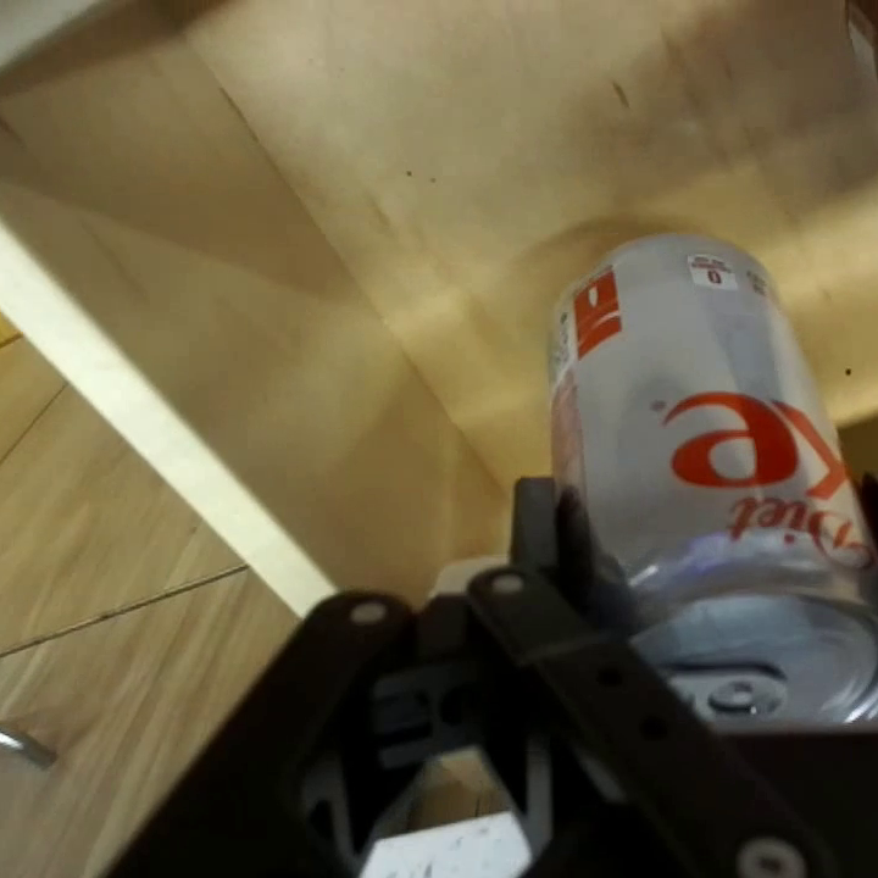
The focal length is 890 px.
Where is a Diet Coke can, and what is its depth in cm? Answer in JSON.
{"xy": [694, 437], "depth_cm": 14.6}
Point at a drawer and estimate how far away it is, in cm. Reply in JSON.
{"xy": [120, 693], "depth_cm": 35.8}
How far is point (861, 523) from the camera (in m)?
0.142
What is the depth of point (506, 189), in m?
0.226
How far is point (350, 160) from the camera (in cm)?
22.4
